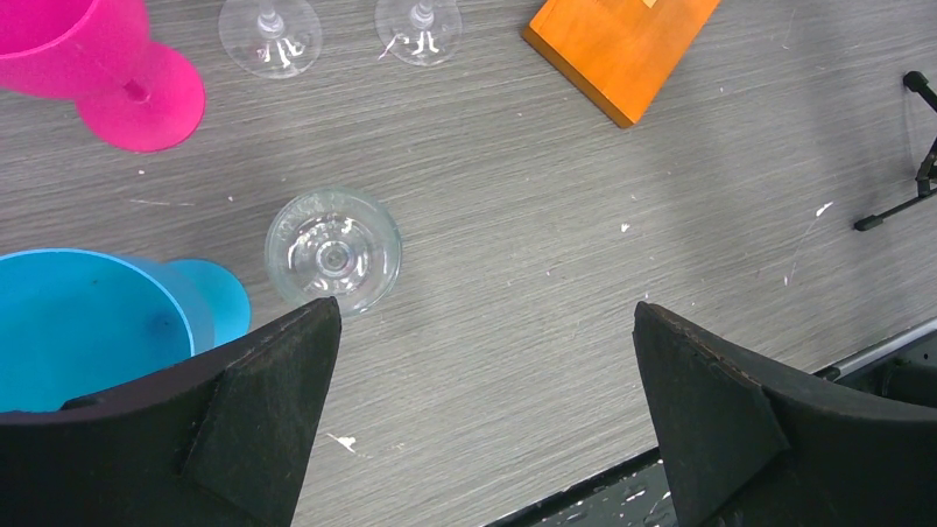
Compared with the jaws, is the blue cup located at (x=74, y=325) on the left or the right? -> It's left for the blue cup located at (x=74, y=325).
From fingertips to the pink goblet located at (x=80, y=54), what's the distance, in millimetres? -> My estimate: 188 mm.
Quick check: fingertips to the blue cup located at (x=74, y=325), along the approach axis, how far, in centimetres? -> The blue cup located at (x=74, y=325) is 4.0 cm ahead.
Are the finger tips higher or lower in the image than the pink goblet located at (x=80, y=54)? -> The finger tips are lower in the image.
